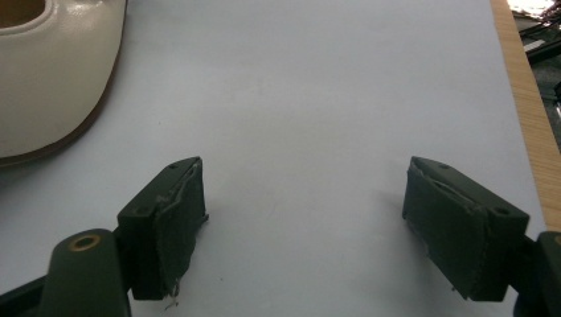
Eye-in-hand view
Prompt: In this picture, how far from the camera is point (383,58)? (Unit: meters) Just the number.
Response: 0.156

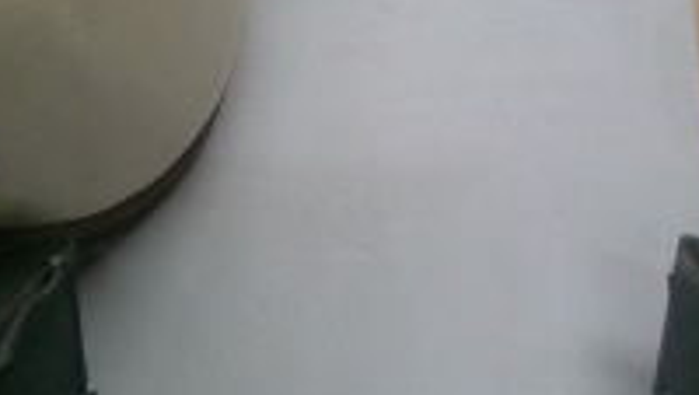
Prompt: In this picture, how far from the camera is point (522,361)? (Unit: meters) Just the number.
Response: 0.109

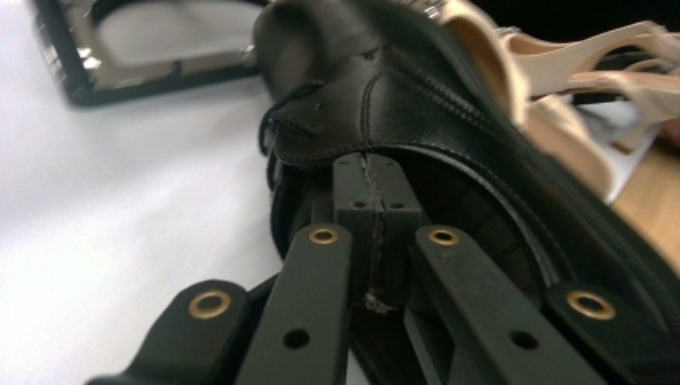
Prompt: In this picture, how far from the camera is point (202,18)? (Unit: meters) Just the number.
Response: 0.364

